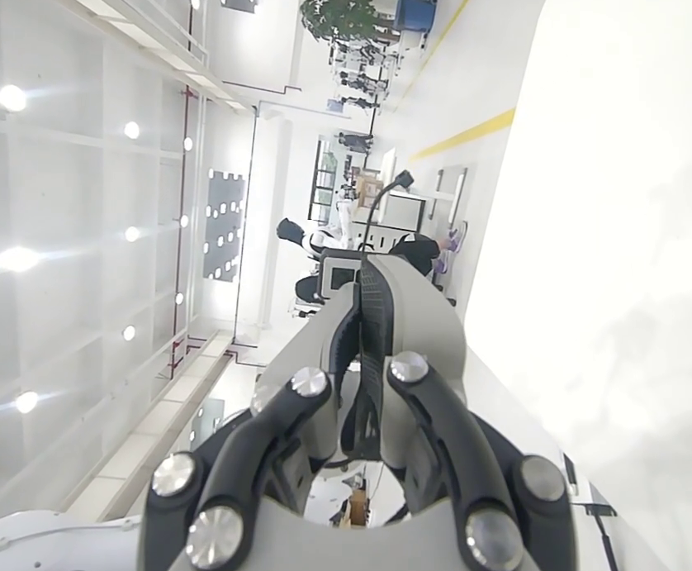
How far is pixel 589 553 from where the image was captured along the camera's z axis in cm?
112.6

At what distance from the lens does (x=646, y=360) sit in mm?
291

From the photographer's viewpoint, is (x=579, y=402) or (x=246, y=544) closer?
(x=246, y=544)

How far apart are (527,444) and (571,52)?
1550 millimetres

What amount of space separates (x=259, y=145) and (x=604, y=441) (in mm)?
7333

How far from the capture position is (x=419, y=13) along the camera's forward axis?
14.281 feet

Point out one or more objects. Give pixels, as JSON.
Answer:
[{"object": "thin black zip tie", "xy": [404, 179]}]

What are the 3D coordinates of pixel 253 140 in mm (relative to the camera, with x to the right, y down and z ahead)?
(-1698, -2716, 6857)

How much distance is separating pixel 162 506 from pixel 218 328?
7.758 m

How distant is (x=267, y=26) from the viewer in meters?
6.324

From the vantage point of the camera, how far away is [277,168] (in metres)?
6.929

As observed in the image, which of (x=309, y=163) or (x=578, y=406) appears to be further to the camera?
(x=309, y=163)

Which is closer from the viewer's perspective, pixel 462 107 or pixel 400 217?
pixel 462 107

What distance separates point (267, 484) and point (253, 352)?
7.523m

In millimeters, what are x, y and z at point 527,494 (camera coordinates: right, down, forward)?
(33, 38, 66)

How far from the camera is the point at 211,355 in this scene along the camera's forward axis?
7.100m

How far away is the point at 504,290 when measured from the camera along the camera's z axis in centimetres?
54.7

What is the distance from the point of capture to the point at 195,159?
6866 millimetres
